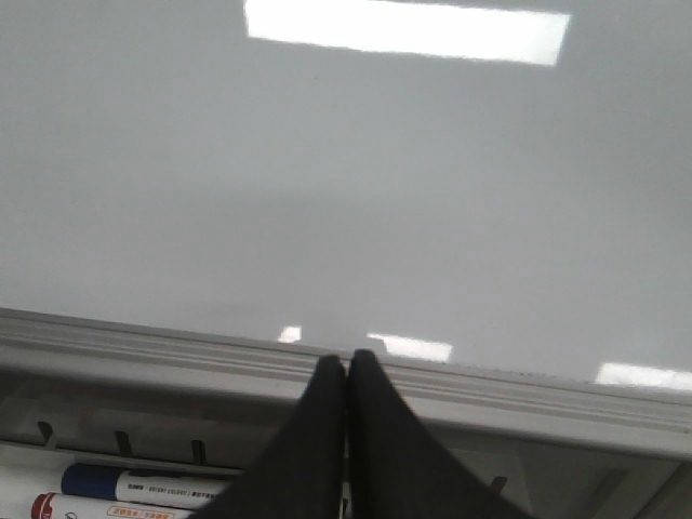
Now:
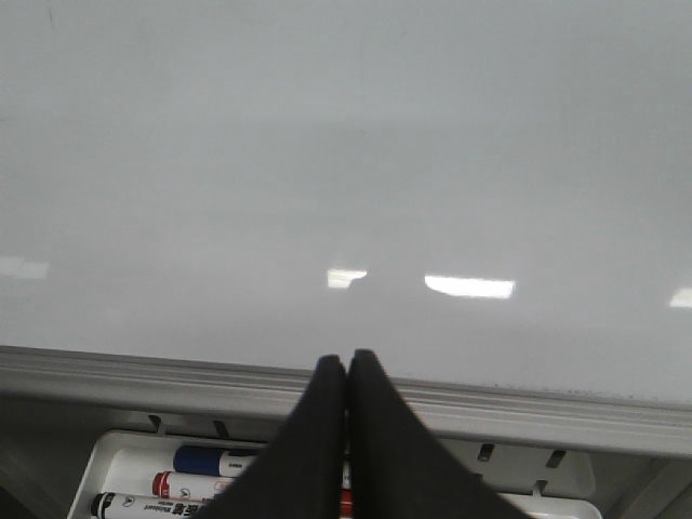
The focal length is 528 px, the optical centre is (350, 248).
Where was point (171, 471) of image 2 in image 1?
[57, 493]
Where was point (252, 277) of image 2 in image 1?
[173, 234]
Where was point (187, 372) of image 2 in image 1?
[80, 337]
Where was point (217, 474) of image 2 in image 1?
[113, 497]
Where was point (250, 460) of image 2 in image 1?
[154, 481]
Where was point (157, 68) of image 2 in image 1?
out of view
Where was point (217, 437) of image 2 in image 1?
[118, 453]
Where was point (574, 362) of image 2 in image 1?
[526, 346]
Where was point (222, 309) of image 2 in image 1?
[132, 269]
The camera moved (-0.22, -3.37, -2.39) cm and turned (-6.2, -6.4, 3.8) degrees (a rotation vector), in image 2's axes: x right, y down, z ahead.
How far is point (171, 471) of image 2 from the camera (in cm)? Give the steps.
Same point in image 1: (57, 493)
Lens distortion: small
Without the rotation = (57, 493) rotated by (6.2, 6.4, -3.8) degrees = (154, 431)
Parallax in y = 431 - 471 = -40 px
Pixels from centre = 431 - 248 = 183 px
Depth = (focal length × move down - pixels from centre × move ahead) / parallax = (528 × (-3.37) - 183 × (-2.39)) / (-40) = (-1779.36 - (-437.37)) / (-40) = -1341.99 / (-40) = 33.5 cm
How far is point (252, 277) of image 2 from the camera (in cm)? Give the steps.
Same point in image 1: (173, 234)
Lens distortion: small
Without the rotation = (173, 234) rotated by (6.2, 6.4, -3.8) degrees = (233, 187)
Parallax in y = 187 - 277 = -90 px
Pixels from centre = 187 - 248 = -61 px
Depth = (focal length × move down - pixels from centre × move ahead) / parallax = (528 × (-3.37) - (-61) × (-2.39)) / (-90) = (-1779.36 - 145.79) / (-90) = -1925.15 / (-90) = 21.4 cm
